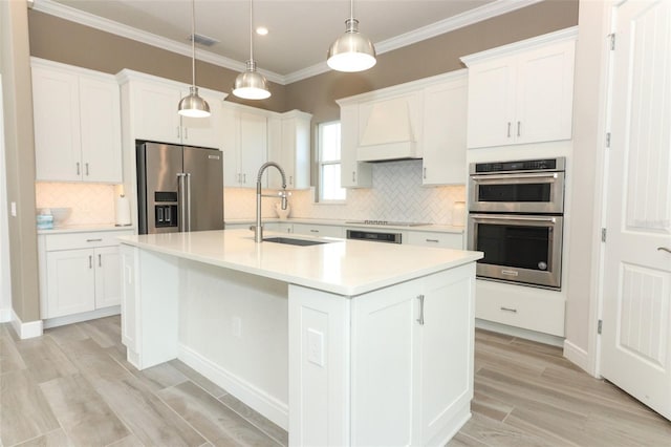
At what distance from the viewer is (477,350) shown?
302cm

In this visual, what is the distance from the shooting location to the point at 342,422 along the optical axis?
131 cm

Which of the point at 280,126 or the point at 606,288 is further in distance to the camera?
the point at 280,126

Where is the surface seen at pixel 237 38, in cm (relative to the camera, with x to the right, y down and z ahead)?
(-117, -221, 451)

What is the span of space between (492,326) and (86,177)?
4261 mm

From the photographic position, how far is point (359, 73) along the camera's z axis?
199 inches

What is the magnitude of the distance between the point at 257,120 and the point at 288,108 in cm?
76

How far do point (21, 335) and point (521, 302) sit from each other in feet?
14.2

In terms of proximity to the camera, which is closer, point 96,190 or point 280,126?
point 96,190

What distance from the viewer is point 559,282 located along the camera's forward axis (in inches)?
119

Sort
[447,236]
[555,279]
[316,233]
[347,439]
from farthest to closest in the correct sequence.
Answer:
[316,233], [447,236], [555,279], [347,439]

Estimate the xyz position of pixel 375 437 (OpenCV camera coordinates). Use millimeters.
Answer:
(152, 805, 1423)

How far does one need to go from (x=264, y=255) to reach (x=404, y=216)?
293cm

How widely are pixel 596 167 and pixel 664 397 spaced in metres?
1.45

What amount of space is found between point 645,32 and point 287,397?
295 centimetres

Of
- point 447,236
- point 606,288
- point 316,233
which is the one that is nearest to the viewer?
point 606,288

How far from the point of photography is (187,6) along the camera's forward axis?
12.4 feet

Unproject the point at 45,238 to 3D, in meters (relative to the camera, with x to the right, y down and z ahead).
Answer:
(-2.64, 0.14, 3.43)

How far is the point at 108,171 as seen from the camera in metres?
4.00

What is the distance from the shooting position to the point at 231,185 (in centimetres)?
505

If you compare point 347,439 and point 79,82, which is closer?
point 347,439

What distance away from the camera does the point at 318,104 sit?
554 centimetres

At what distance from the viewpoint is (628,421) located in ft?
6.77
